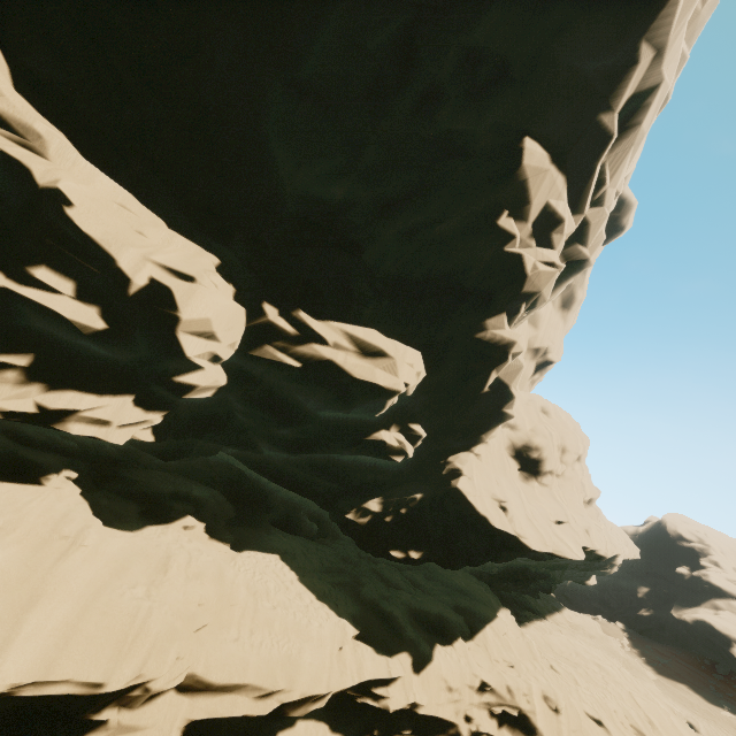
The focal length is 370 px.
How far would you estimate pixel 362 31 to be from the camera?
13000mm

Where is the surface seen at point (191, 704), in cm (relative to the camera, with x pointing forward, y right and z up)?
(980, -470, -896)

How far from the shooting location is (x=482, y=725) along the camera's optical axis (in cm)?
1447

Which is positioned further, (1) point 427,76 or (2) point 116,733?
(1) point 427,76

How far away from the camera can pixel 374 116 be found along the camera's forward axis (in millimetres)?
13836

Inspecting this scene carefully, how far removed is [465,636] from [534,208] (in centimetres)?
1997

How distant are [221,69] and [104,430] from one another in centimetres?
1243

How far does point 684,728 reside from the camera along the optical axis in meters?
18.6

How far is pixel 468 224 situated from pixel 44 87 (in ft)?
46.6

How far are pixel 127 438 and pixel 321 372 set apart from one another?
6447 millimetres

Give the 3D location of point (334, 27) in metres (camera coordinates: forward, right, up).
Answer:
(12.95, -1.19, 11.99)

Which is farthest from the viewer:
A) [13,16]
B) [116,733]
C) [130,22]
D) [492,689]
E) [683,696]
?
[683,696]

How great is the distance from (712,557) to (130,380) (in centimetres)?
8453

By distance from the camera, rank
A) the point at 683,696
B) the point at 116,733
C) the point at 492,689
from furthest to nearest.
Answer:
1. the point at 683,696
2. the point at 492,689
3. the point at 116,733

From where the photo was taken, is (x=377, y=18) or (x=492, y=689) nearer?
(x=377, y=18)

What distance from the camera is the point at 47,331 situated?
31.0ft

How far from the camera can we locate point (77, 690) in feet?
25.2

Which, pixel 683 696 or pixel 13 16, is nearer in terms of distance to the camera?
pixel 13 16

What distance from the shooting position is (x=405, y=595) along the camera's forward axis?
1847 cm

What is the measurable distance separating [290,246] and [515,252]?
9887mm

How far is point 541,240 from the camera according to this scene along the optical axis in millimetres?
17578

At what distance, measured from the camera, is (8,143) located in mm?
7816

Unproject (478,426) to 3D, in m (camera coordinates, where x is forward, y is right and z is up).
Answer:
(20.36, 6.14, -3.21)
